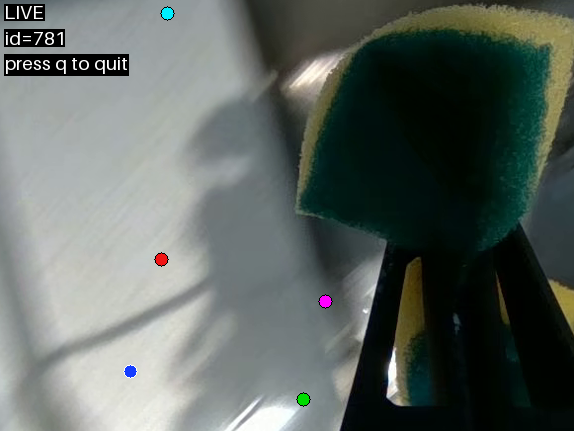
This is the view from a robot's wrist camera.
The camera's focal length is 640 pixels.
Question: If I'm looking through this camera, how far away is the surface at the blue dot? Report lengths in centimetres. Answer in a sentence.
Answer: Judging by eye, the surface at the blue dot is 40.6 cm from the camera.

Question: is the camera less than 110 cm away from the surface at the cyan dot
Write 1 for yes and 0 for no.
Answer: 1

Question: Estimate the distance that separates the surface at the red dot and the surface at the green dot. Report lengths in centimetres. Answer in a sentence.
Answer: As the crow flies, the surface at the red dot to the surface at the green dot is 12.5 cm.

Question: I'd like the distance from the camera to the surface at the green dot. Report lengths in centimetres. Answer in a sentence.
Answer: From the viewpoint of this photo, the surface at the green dot is 39.2 cm away.

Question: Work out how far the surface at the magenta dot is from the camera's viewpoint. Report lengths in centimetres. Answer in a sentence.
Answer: The photo places the surface at the magenta dot at a depth of 40.0 cm.

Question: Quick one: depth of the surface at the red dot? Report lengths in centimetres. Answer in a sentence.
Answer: The distance between the lens and the surface at the red dot is 41.8 cm.

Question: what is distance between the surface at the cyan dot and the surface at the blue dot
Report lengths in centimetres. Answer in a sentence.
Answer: The actual distance between the surface at the cyan dot and the surface at the blue dot is close to 23.0 cm.

